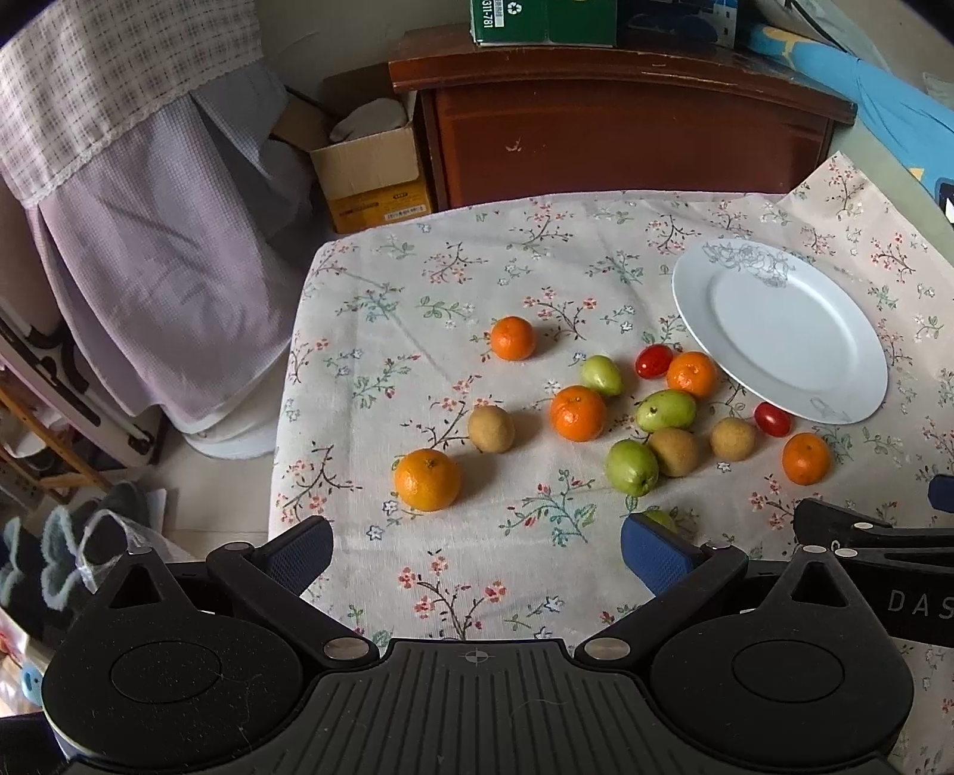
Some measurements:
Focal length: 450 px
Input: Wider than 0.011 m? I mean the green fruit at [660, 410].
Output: yes
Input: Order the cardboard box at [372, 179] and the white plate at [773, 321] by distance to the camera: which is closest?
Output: the white plate
